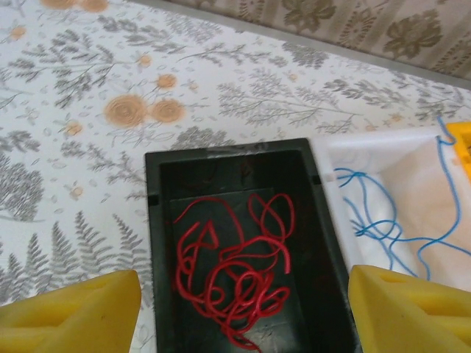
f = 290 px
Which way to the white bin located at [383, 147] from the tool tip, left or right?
right
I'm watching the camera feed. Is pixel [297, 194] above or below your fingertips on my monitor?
above
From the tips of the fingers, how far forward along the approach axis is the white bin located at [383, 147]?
15.2 cm
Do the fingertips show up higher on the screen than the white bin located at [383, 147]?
no
